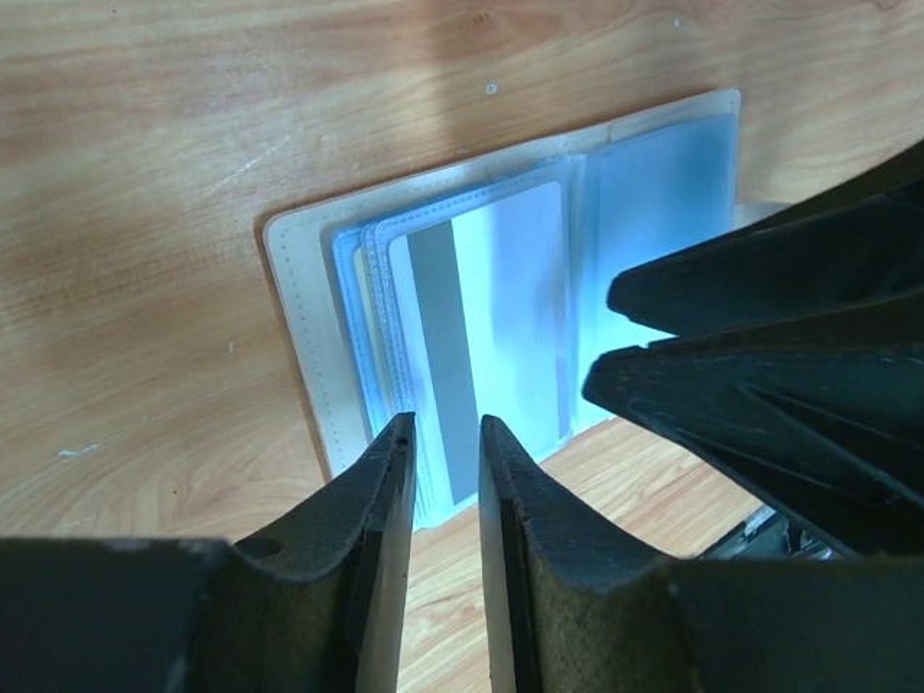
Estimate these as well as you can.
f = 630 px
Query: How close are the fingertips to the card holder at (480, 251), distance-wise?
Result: Approx. 0.05 meters.
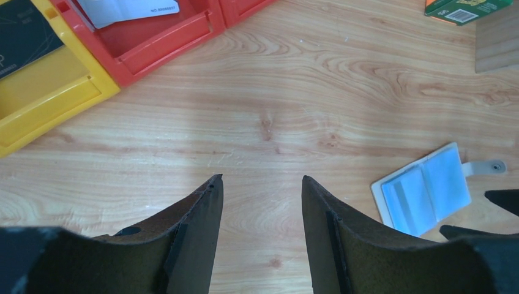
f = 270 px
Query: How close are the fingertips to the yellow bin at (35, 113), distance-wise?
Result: Approx. 0.21 meters.
